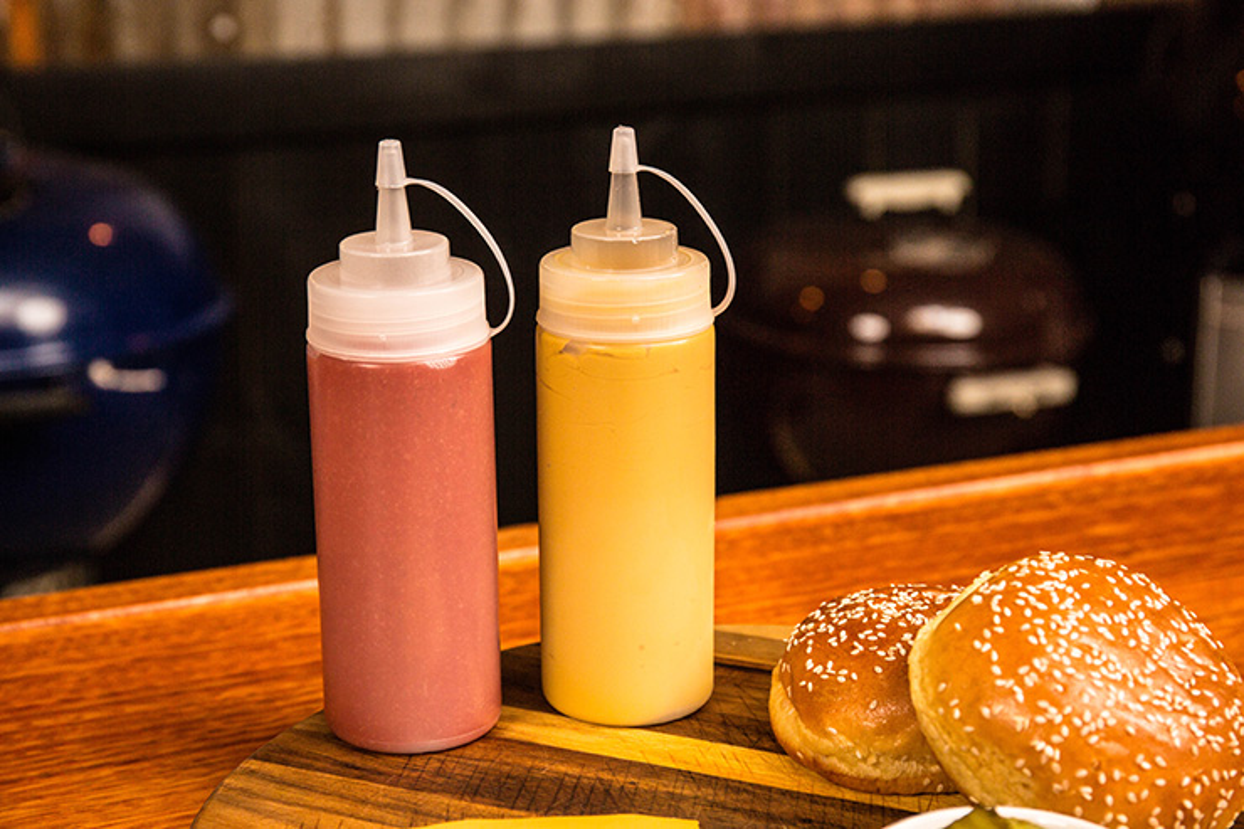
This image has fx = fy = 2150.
**Measure longest side of the plastic squeeze bottle at <402, 483>. Report lengths in m.**
0.199

**What depth does the camera see the white plastic cap at <395, 286> at (m)?**
0.687

**Let's figure out how wide the white plastic cap at <395, 286> is. Report lengths in m.**
0.056

**In the real world which is larger: the pointed nozzle cap at <392, 195> or the yellow squeeze bottle at <627, 459>?**
yellow squeeze bottle

**How far should the jaws open to grab the yellow squeeze bottle at <627, 459> (m)?**
0.057

**Before I do anything, I need to know how wide the plastic squeeze bottle at <402, 483> is. Report lengths in m.**
0.057

**Say the depth of the sesame seed bun at <858, 691>. Report lengths in m.**
0.692

